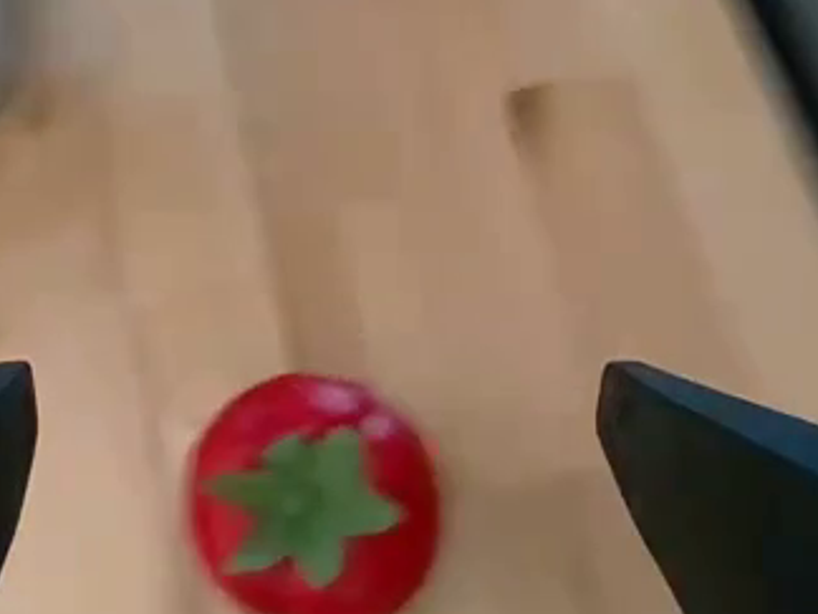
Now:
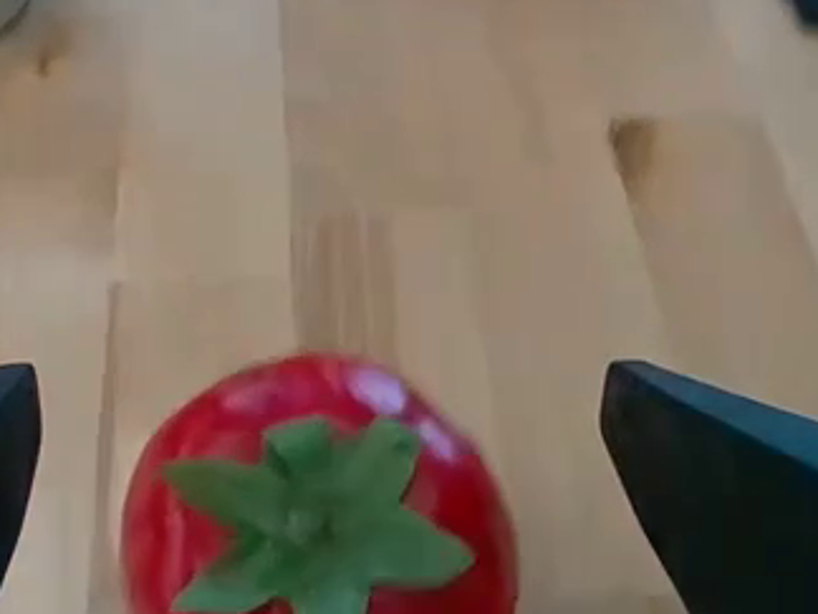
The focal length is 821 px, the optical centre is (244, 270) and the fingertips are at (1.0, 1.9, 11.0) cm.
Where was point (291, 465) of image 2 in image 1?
[285, 467]
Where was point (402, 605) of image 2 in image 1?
[365, 545]
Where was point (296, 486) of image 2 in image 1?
[290, 480]
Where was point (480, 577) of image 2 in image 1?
[413, 522]
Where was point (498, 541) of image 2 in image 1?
[429, 495]
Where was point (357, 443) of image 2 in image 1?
[325, 447]
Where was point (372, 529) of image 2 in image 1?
[341, 502]
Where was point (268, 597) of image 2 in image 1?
[281, 556]
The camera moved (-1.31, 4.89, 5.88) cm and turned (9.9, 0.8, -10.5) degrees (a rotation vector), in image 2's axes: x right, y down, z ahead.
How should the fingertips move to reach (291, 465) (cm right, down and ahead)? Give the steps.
Match in image 1: (285, 467)
Lens distortion: small
Without the rotation = (285, 467) rotated by (-9.9, -0.8, 10.5) degrees = (223, 628)
Shift in y = 628 - 465 = 163 px
Pixels from centre = 628 - 270 = 358 px
Depth = (focal length × move down - pixels from centre × move ahead) / shift = (821 × 4.89 - 358 × 5.88) / 163 = (4014.69 - 2105.04) / 163 = 1909.65 / 163 = 11.7 cm
Right of the camera = (x - centre x) × depth / focal length = (291 - 244) × 11.7 / 821 = 0.7 cm
Down from the camera = (y - centre y) × depth / focal length = (465 - 270) × 11.7 / 821 = 2.8 cm
From the fingertips = (right, down, depth) - fingertips = (0.7, 2.8, 11.7) - (1.0, 1.9, 11.0) = (-0.3, 0.9, 0.7) cm
If I closed now, would that point be between the fingertips? maybe
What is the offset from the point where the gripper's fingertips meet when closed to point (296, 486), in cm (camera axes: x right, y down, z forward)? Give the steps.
Match in image 1: (290, 480)
Lens distortion: small
Without the rotation = (290, 480) rotated by (-9.9, -0.8, 10.5) degrees = (226, 643)
Shift in y = 643 - 486 = 157 px
Pixels from centre = 643 - 270 = 373 px
Depth = (focal length × move down - pixels from centre × move ahead) / shift = (821 × 4.89 - 373 × 5.88) / 157 = (4014.69 - 2193.24) / 157 = 1821.45 / 157 = 11.6 cm
Right of the camera = (x - centre x) × depth / focal length = (296 - 244) × 11.6 / 821 = 0.7 cm
Down from the camera = (y - centre y) × depth / focal length = (486 - 270) × 11.6 / 821 = 3.1 cm
From the fingertips = (right, down, depth) - fingertips = (0.7, 3.1, 11.6) - (1.0, 1.9, 11.0) = (-0.3, 1.2, 0.6) cm
If I closed now, would that point be between the fingertips? maybe
